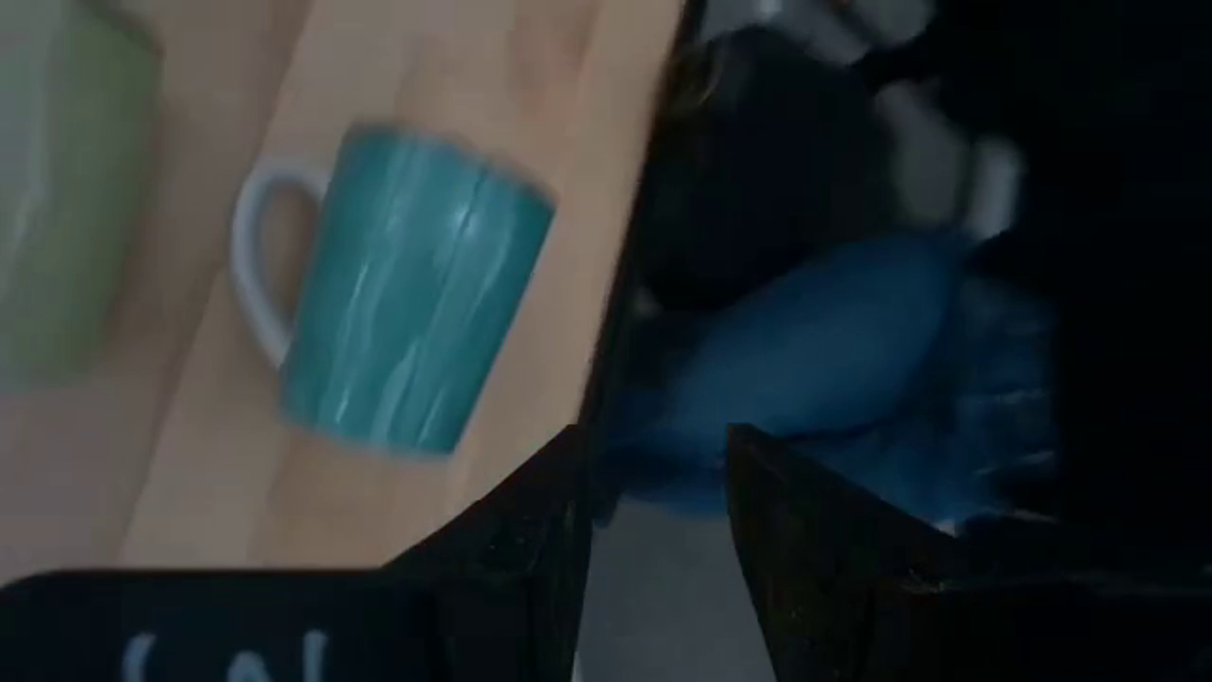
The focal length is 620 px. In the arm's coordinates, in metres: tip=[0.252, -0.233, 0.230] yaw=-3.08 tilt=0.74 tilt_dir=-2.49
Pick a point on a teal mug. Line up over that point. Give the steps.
Teal mug: pixel (409, 285)
Going straight down, the gripper lands at: (387, 410)
Gap right in the picture ≈ 0.005 m
Gap up in the picture ≈ 0.049 m
Picture right, in the arm's axes = (cos(yaw), sin(yaw)) = (cos(-3.08), sin(-3.08)) = (-0.998, -0.062)
Picture up, in the arm's axes = (-sin(yaw), cos(yaw)) = (0.062, -0.998)
Move = gap right × picture right + gap up × picture up = 0.005 × (-0.998, -0.062) + 0.049 × (0.062, -0.998) = (-0.002, -0.049) m
Goal = tip + move = (0.252, -0.233) + (-0.002, -0.049) = (0.250, -0.282) m
Distance to move = √((-0.002)² + (-0.049)²) = 0.049 m
Lined up before the move (within 0.02 m)? 0.049 ≥ 0.02, so no
